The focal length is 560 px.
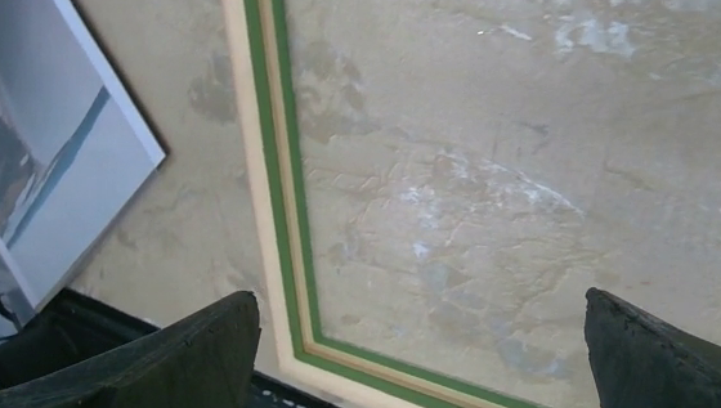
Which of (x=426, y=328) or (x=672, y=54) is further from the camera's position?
(x=426, y=328)

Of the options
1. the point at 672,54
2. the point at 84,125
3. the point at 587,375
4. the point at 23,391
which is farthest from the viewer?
the point at 84,125

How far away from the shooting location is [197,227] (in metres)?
0.375

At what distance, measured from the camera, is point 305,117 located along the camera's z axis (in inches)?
11.36

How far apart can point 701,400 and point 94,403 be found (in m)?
0.088

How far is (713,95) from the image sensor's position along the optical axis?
175 millimetres

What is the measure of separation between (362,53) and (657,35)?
0.125 meters

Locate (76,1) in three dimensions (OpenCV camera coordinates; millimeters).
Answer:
(-176, -127, 371)

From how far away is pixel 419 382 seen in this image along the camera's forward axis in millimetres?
298

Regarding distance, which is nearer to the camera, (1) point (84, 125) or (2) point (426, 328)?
(2) point (426, 328)

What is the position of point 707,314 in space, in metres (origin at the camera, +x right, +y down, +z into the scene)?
(0.132, 0.042, 0.199)

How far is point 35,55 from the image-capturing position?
413 mm

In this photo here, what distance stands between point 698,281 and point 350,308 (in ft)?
0.590

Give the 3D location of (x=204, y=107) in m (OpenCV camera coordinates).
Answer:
(-0.088, -0.055, 0.332)

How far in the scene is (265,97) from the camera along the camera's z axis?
11.28 inches

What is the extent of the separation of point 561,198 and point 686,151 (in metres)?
0.051

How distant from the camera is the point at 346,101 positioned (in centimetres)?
27.0

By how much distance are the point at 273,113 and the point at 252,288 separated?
0.124m

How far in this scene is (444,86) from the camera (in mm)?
236

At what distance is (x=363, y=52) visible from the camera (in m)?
0.255

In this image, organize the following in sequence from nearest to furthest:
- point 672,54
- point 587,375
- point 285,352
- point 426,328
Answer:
1. point 672,54
2. point 587,375
3. point 426,328
4. point 285,352

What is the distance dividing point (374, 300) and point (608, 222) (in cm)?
13.5

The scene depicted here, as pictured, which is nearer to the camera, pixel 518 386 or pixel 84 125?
pixel 518 386
